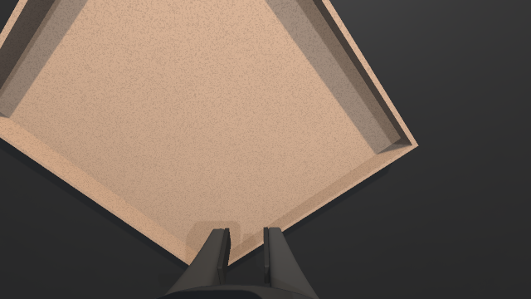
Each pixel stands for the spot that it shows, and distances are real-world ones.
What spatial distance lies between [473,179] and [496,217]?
67 millimetres

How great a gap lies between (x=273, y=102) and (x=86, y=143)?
0.584 ft

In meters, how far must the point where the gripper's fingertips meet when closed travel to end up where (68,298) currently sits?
0.363

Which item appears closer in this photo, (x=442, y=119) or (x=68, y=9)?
(x=68, y=9)

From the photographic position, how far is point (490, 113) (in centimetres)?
18.5

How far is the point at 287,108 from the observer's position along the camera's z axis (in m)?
0.180

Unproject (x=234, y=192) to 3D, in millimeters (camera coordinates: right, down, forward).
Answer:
(-32, 45, 217)

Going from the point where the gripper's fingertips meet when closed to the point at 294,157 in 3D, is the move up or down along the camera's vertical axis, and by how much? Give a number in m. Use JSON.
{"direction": "up", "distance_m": 0.039}

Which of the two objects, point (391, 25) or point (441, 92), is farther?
point (441, 92)

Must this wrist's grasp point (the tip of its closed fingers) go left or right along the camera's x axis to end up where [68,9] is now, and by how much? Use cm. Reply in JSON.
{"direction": "left", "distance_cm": 13.3}

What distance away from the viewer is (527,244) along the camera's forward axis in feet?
0.821

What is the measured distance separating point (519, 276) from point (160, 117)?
47.7 centimetres

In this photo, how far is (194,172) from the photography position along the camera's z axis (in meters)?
0.207

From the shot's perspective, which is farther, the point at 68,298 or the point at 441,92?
the point at 68,298

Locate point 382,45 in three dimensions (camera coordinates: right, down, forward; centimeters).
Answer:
(9.1, -8.1, 16.3)

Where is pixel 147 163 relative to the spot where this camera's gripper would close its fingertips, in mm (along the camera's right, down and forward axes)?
(-105, -33, 89)

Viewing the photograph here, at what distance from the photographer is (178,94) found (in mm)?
176

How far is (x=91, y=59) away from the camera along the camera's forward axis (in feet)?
0.540

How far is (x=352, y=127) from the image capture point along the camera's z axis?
0.615 feet

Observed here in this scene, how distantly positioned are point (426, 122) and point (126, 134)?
0.273 m

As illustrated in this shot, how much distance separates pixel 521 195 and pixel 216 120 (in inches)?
12.77

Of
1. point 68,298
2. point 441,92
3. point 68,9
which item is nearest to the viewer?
point 68,9

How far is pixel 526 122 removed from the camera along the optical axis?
0.188 meters

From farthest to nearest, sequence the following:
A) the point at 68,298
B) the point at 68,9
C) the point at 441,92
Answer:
the point at 68,298
the point at 441,92
the point at 68,9

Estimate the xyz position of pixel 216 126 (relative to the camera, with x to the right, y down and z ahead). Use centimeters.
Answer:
(-4.4, -2.1, 18.7)

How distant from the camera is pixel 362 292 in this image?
288 millimetres

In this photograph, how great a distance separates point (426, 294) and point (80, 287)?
0.477 m
